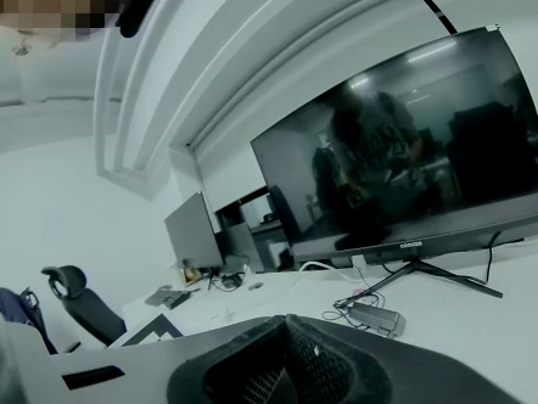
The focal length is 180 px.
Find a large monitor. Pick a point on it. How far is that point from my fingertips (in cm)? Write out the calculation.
Where the fingertips would meet: pixel (270, 313), depth ≈ 10.7 cm
Large monitor: pixel (191, 231), depth ≈ 91.7 cm
Ahead = object depth - fingertip depth = 91.7 - 10.7 = 81.0 cm
Right of the fingertips ≈ -47.4 cm
Down from the fingertips ≈ -3.0 cm
Total distance = sqrt(ahead^2 + right^2 + down^2) = sqrt(81.0^2 + (-47.4)^2 + (-3.0)^2) = 93.9 cm
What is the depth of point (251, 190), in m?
1.118
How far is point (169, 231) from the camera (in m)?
1.123
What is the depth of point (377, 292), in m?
0.377
